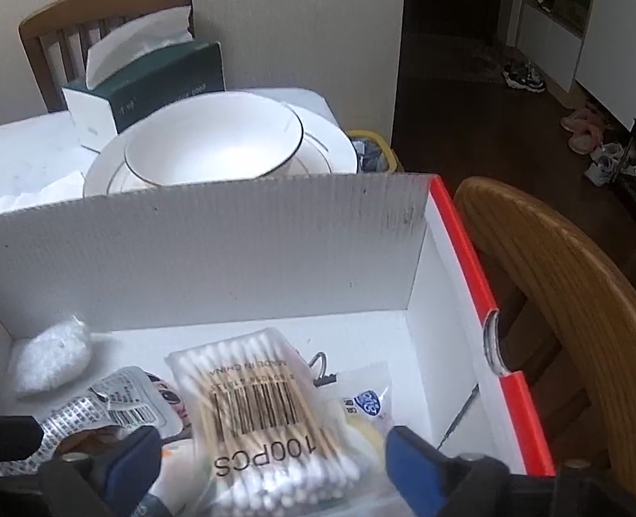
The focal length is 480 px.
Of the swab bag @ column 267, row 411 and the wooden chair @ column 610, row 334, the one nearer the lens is the swab bag.
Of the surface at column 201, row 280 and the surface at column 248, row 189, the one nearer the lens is the surface at column 248, row 189.
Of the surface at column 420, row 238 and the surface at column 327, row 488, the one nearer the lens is the surface at column 327, row 488.
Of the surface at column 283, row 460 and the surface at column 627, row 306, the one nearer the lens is the surface at column 283, row 460.
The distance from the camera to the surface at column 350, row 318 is 30.6cm.
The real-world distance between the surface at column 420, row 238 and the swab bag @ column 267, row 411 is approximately 14.5cm.
